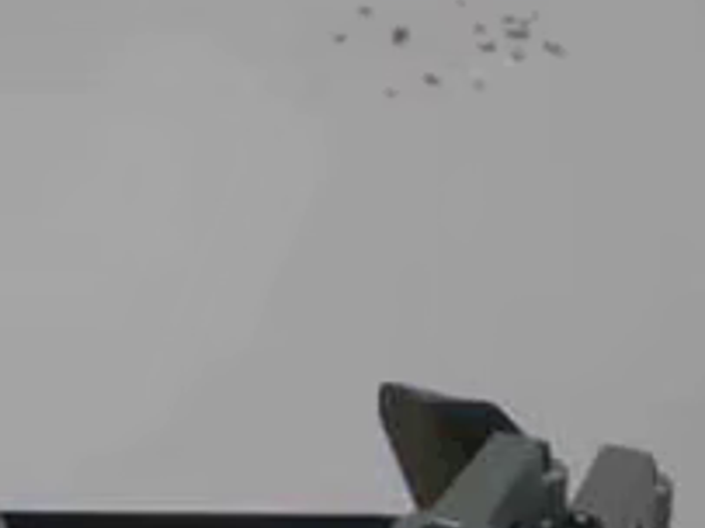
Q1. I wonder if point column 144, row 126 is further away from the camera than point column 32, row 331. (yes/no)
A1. yes

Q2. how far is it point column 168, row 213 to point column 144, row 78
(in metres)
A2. Around 0.106m, point to point.

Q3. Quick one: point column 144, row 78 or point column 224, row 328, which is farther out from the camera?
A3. My answer is point column 144, row 78.

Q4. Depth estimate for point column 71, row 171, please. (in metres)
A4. About 0.466m.

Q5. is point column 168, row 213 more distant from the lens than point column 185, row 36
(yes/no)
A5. no

